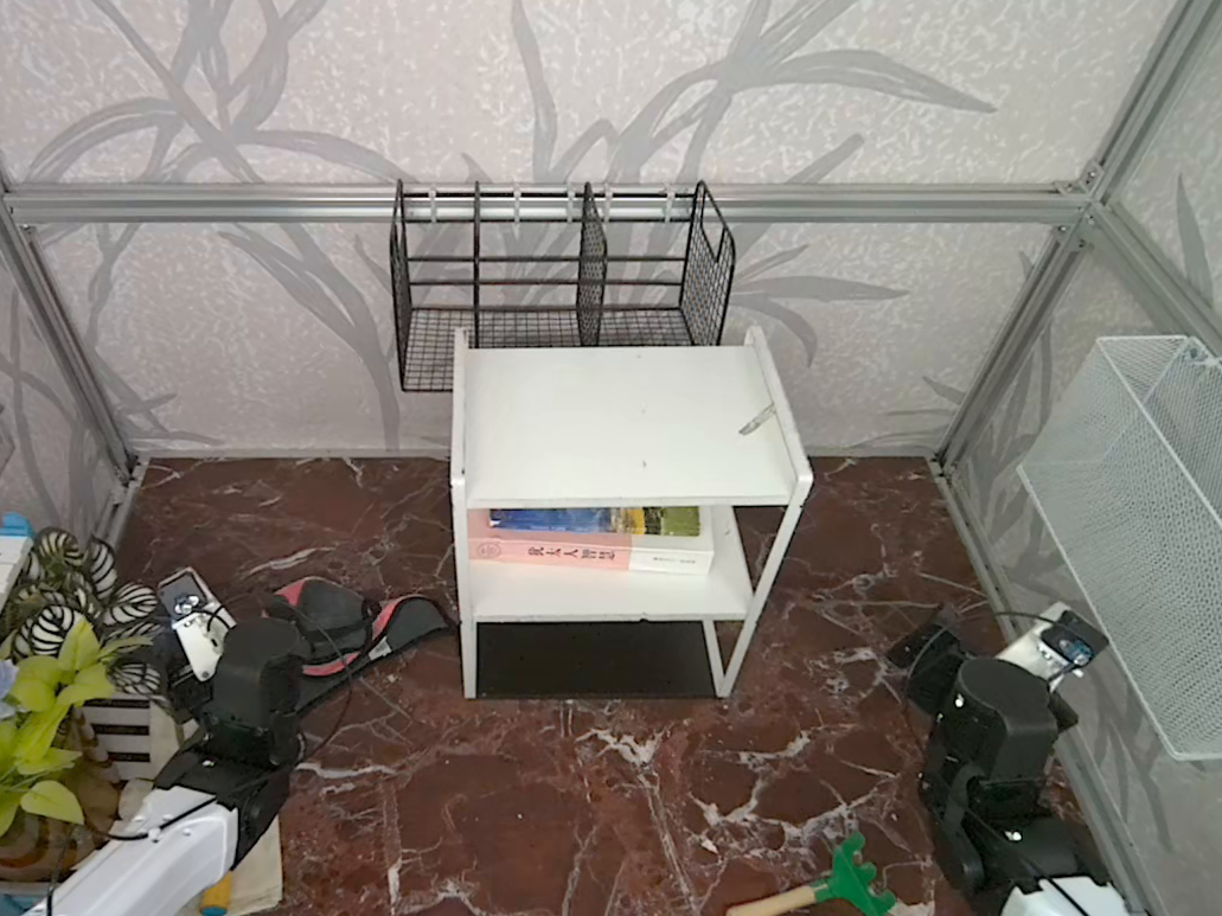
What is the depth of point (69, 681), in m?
0.725
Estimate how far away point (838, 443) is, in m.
1.274
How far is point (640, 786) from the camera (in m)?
0.926
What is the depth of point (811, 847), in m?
0.886
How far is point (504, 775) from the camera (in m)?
0.934
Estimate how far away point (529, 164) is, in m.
0.957
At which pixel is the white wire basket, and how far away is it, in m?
(1207, 609), 0.804 m
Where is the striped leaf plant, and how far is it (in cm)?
(64, 584), 78.2 cm
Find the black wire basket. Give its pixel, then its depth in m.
(491, 260), 1.044 m
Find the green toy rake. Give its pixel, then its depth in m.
(852, 882), 0.861 m
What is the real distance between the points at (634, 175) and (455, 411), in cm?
40.1
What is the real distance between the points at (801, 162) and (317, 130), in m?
0.526
